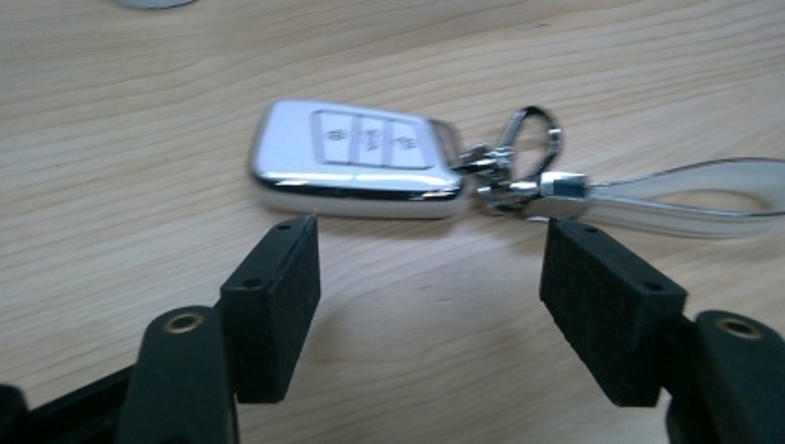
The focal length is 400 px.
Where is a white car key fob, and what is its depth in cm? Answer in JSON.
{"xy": [350, 161], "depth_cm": 12.2}
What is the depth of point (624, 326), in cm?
6.8
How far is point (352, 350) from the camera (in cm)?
10.8
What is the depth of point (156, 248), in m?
0.12
